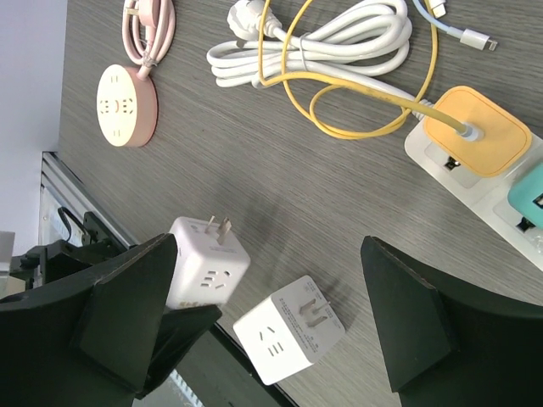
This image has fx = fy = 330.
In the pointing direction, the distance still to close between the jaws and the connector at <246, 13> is 0.209 metres.
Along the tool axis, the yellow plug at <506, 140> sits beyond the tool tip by 0.029 metres.
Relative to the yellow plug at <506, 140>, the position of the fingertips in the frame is lower.
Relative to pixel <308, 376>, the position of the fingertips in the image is higher.
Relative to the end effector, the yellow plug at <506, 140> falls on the right.
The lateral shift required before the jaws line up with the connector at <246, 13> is 0.020 metres to the left.
